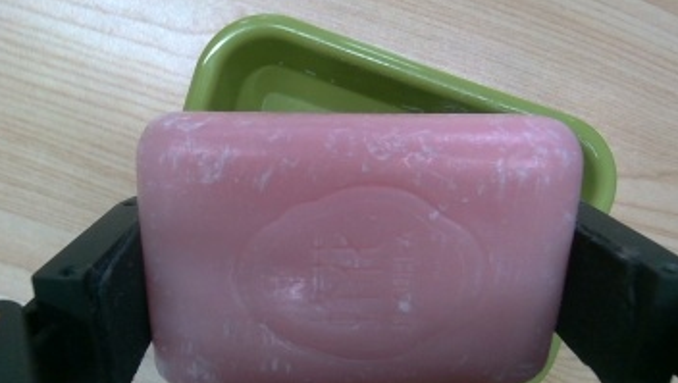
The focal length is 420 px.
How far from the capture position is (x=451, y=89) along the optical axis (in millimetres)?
122

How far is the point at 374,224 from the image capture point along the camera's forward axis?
0.218ft

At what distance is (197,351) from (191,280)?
0.013 m

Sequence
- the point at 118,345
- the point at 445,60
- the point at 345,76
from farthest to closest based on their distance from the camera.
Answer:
the point at 445,60
the point at 345,76
the point at 118,345

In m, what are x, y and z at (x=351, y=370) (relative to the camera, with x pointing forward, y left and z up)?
(0.072, -0.002, -0.031)

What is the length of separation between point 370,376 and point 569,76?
146 mm

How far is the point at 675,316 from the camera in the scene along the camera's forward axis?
6.3 centimetres

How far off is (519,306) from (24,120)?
0.168 meters

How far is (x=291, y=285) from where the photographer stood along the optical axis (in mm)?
68

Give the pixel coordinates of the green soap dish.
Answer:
[234,70]

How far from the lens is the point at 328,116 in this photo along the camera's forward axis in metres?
0.068

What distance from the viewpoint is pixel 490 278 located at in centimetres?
7.0

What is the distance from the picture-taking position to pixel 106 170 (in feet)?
0.490

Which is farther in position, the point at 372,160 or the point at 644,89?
the point at 644,89

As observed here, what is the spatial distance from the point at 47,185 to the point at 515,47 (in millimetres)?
182

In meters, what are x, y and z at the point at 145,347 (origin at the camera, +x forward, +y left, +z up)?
(0.073, 0.034, -0.028)

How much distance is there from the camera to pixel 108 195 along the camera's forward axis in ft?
0.492

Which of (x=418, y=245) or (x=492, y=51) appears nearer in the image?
(x=418, y=245)
